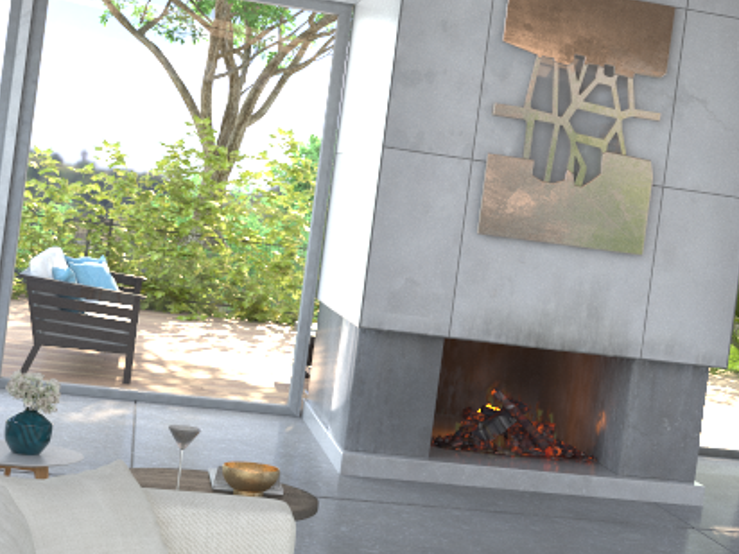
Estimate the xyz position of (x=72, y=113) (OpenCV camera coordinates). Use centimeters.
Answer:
(-182, -101, 1016)

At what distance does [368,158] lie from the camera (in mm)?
8734

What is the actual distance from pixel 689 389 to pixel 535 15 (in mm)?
2235

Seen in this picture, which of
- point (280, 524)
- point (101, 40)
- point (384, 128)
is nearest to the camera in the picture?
point (280, 524)

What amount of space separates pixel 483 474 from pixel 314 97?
3067 millimetres

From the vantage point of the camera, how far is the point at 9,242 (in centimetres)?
1012

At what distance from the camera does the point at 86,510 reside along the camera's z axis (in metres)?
4.17

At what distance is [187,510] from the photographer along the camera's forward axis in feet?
14.6

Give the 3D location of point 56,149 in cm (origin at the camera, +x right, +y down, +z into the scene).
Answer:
(-191, -79, 1017)

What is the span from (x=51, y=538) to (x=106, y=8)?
6.58 m

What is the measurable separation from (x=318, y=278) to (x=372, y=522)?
3500 mm

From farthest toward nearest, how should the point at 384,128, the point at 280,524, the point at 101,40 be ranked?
the point at 101,40, the point at 384,128, the point at 280,524

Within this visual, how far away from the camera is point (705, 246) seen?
8.53 m

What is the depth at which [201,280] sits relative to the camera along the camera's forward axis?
33.9 feet

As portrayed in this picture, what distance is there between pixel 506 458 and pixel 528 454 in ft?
0.47

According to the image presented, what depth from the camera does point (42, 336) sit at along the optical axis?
10.2 meters

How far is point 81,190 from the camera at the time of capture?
10.2 m

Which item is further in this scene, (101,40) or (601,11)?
(101,40)

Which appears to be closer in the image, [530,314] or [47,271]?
[530,314]

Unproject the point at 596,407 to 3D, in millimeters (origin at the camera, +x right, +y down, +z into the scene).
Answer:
(1325, 768, 9233)

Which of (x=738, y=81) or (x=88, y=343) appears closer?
(x=738, y=81)

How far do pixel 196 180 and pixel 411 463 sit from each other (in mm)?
2800

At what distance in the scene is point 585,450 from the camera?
9.34 m
